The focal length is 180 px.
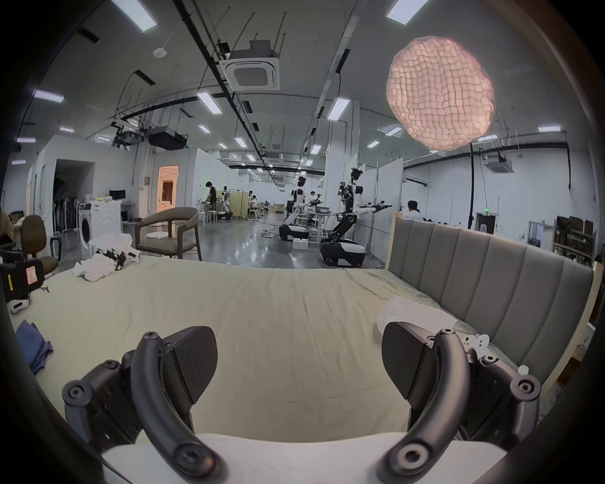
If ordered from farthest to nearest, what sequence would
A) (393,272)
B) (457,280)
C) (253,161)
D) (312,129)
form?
(253,161) → (312,129) → (393,272) → (457,280)

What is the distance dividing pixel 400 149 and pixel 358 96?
3533 millimetres

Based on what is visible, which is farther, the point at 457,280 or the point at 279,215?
the point at 279,215

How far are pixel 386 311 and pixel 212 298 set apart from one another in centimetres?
61.3

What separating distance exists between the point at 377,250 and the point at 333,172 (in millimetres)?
3646

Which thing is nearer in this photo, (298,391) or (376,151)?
(298,391)

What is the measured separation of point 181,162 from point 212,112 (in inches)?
118.98

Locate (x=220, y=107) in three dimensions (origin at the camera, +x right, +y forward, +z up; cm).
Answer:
(-223.3, 359.0, 363.3)

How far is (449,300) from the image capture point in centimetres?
57.4

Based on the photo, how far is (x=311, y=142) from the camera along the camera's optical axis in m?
6.767

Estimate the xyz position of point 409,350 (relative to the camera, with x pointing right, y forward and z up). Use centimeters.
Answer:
(5.3, 6.9, -5.4)

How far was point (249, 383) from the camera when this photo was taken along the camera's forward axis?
28.5cm

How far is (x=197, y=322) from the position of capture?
0.443 metres

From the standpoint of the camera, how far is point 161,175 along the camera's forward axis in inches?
216.10

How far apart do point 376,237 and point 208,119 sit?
7408 mm

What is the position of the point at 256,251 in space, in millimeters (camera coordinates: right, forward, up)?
(-843, 3183, -167)

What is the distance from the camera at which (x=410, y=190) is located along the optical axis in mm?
7702

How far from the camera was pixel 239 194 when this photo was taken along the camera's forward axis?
686.8cm

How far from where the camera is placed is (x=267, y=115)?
19.427 ft

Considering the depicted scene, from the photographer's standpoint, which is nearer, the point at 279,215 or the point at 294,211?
the point at 294,211

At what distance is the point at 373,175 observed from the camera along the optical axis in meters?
3.420

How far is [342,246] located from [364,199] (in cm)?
179.6

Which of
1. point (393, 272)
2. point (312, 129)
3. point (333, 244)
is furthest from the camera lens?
point (312, 129)
